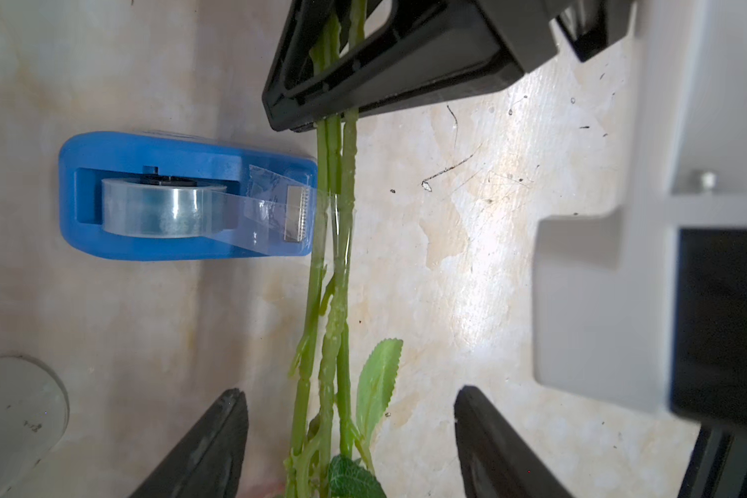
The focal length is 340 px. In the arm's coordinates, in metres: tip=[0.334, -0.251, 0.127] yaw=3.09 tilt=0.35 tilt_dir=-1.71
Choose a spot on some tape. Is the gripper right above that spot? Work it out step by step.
Tape: at (150, 208)
Going straight down, the gripper lands at: (341, 281)
Gap right in the image ~ -0.080 m
Gap up in the image ~ 0.049 m
Image right, in the arm's axes = (cos(yaw), sin(yaw)) = (cos(3.09), sin(3.09)) = (-0.999, 0.052)
Image up, in the arm's axes = (-sin(yaw), cos(yaw)) = (-0.052, -0.999)
Move = gap right * image right + gap up * image up = -0.080 * (-0.999, 0.052) + 0.049 * (-0.052, -0.999) = (0.077, -0.053) m
Target = tip + move = (0.334, -0.251) + (0.077, -0.053) = (0.411, -0.304) m
Length of the move = sqrt(0.077**2 + (-0.053)**2) = 0.093 m
Lined up (within 0.02 m)? 0.093 >= 0.02, so no
